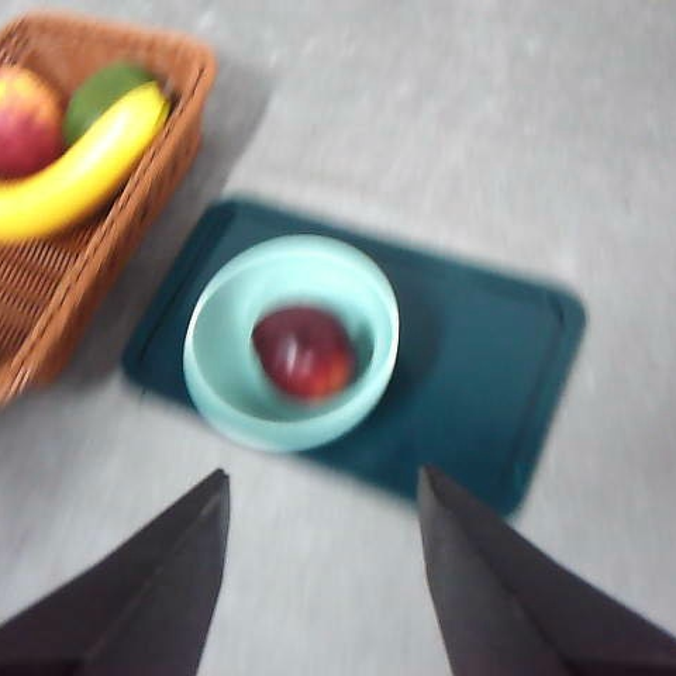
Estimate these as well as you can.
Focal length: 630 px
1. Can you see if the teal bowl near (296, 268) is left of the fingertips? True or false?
true
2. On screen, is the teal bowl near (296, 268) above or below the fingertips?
above
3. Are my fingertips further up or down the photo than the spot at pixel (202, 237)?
down
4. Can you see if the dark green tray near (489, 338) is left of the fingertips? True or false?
false
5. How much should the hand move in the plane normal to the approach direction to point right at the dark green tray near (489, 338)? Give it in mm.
right by 103 millimetres; down by 70 millimetres
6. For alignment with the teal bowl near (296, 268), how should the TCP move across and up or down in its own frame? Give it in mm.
left by 15 millimetres; down by 27 millimetres
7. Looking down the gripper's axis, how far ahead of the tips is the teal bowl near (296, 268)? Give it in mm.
roughly 263 millimetres
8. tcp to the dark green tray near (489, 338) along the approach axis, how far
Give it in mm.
roughly 257 millimetres
